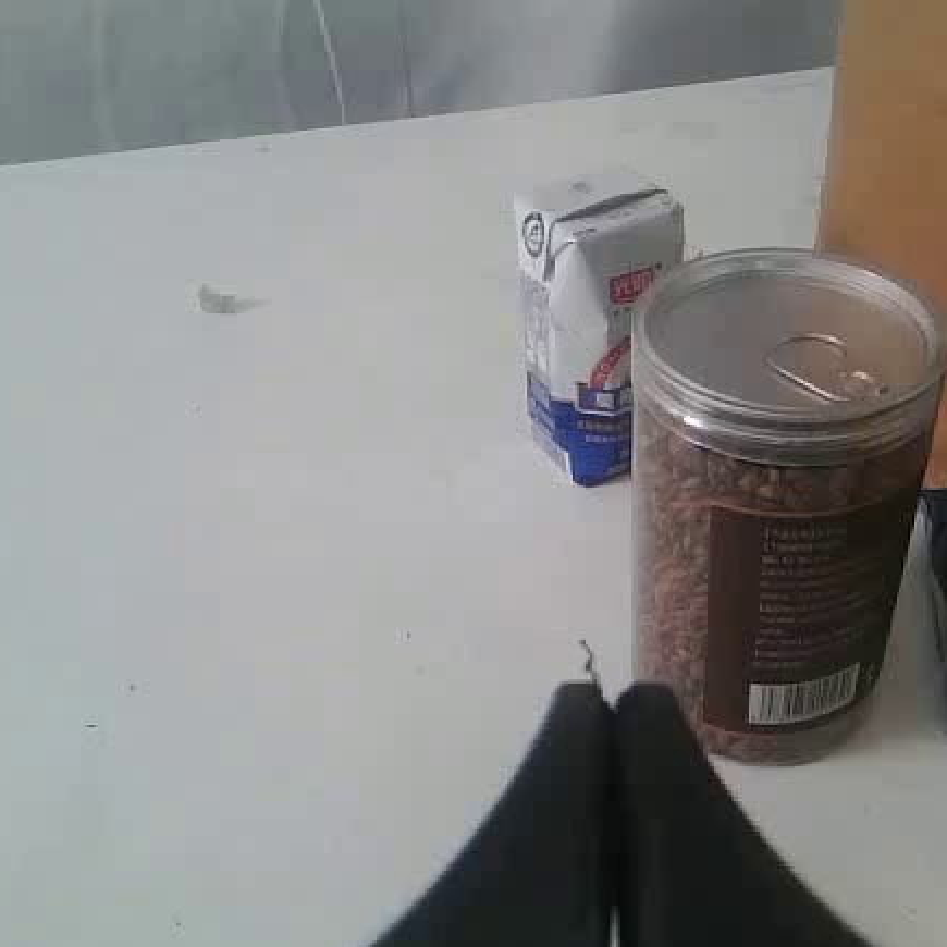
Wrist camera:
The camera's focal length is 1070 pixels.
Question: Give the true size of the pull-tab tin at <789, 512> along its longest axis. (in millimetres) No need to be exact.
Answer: Roughly 138 mm.

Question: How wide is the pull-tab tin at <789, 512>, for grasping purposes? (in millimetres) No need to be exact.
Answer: Roughly 67 mm.

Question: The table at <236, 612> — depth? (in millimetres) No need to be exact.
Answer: Roughly 350 mm.

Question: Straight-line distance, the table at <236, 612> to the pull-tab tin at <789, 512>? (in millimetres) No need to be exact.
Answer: Roughly 198 mm.

